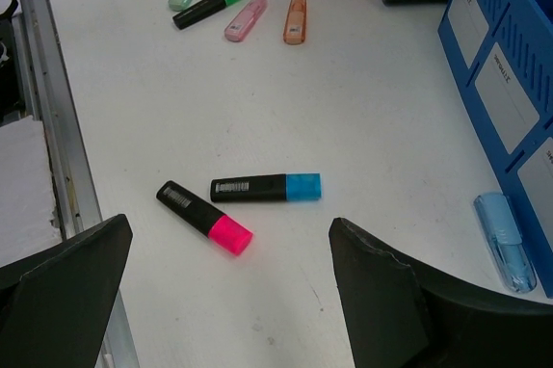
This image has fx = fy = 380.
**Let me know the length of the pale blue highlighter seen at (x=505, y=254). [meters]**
0.085 meters

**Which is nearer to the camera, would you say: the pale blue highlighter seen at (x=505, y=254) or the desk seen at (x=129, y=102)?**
The pale blue highlighter

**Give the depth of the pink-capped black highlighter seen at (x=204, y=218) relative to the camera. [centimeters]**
34.6 centimeters

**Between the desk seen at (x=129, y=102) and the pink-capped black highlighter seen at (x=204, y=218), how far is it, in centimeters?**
19.9 centimeters

